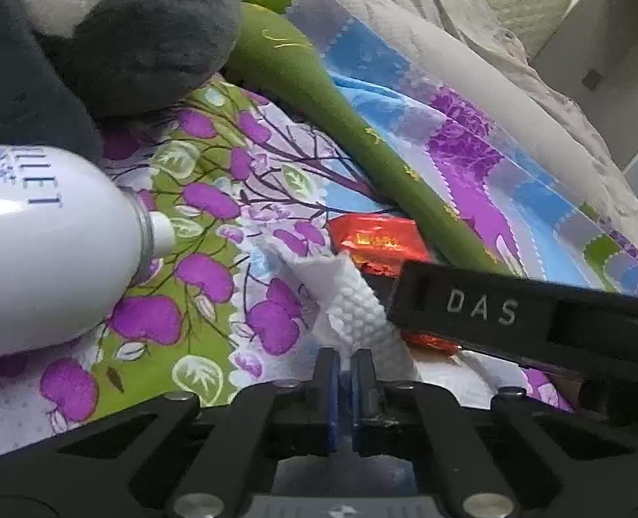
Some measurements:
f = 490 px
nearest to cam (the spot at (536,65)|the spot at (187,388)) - The spot at (187,388).
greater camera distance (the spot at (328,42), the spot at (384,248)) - The spot at (328,42).
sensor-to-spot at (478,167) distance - 46.7 centimeters.
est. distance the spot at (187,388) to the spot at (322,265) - 6.8 centimeters.
